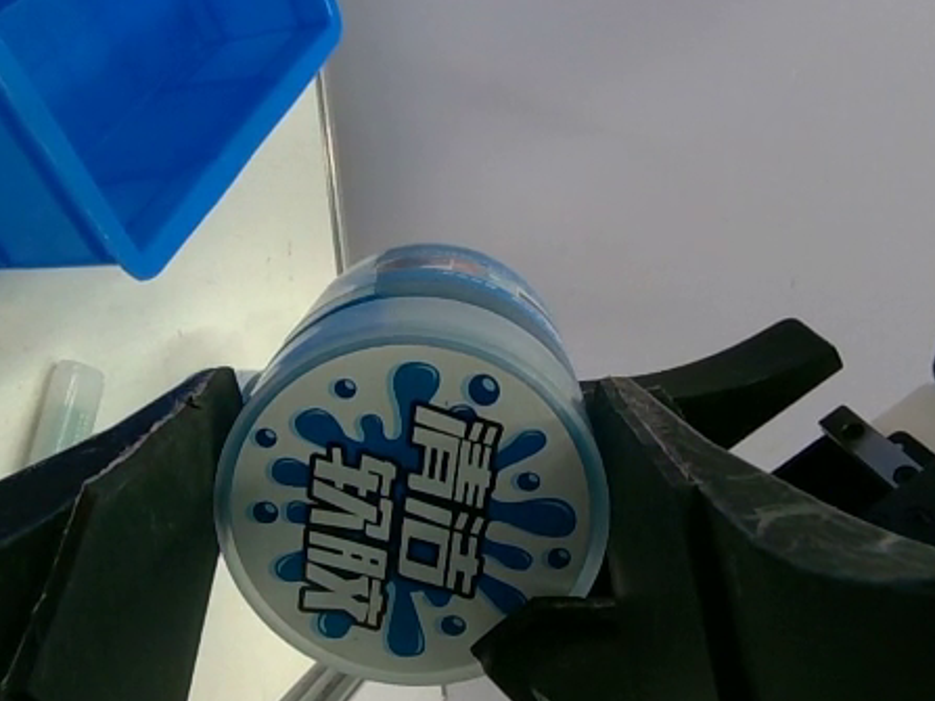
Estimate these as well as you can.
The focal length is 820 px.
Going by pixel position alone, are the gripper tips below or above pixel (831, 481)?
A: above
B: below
A
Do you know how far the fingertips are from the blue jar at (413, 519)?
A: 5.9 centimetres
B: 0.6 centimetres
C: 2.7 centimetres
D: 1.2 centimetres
C
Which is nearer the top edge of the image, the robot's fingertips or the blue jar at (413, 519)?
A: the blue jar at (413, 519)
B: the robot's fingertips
B
